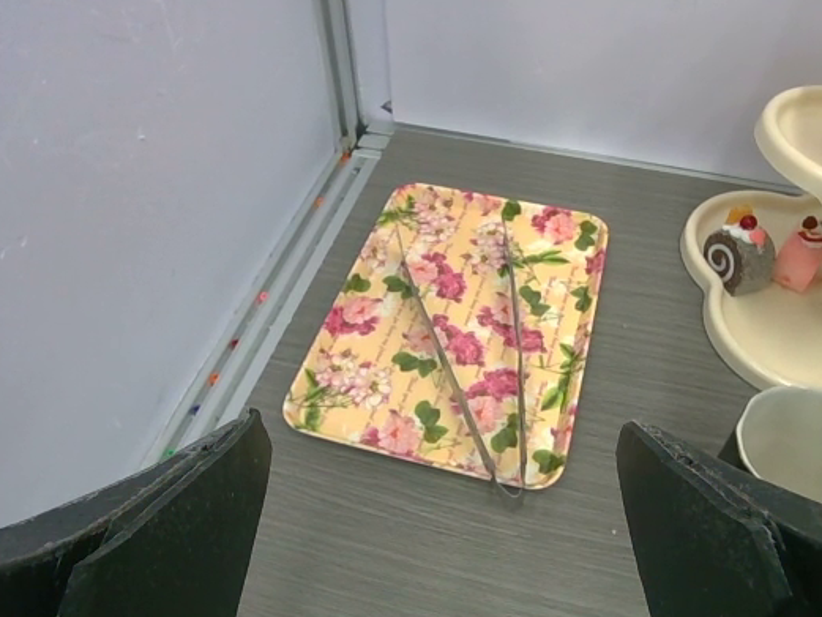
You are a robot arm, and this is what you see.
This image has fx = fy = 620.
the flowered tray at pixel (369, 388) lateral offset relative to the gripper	left by 66 millimeters
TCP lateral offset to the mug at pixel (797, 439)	right by 202 millimeters
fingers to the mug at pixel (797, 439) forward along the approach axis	114 millimeters
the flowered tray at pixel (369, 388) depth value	484 millimeters
